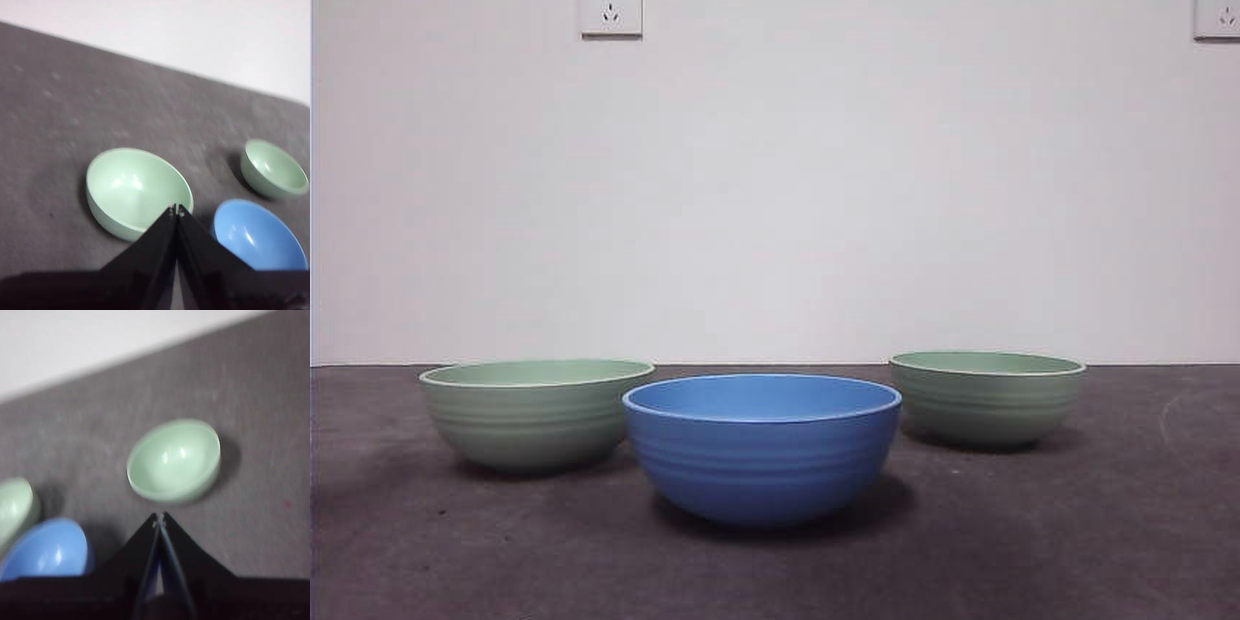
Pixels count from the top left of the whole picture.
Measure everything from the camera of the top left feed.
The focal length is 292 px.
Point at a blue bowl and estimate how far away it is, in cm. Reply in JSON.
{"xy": [259, 235], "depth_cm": 43.3}
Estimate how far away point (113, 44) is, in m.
0.752
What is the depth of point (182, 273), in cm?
10.6
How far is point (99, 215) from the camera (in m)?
0.322
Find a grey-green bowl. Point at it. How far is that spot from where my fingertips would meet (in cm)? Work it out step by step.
Where the fingertips would meet: pixel (178, 226), depth ≈ 12.3 cm
Grey-green bowl: pixel (273, 169), depth ≈ 61.1 cm
Forward = object depth − fingertip depth = 61.1 − 12.3 = 48.8 cm
Right of the fingertips ≈ 20.3 cm
Down from the fingertips ≈ 0.0 cm
Straight-line distance = √(forward² + right² + down²) = √(48.8² + 20.3² + 0.0²) = 52.9 cm
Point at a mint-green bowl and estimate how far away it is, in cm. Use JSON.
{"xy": [139, 192], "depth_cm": 41.9}
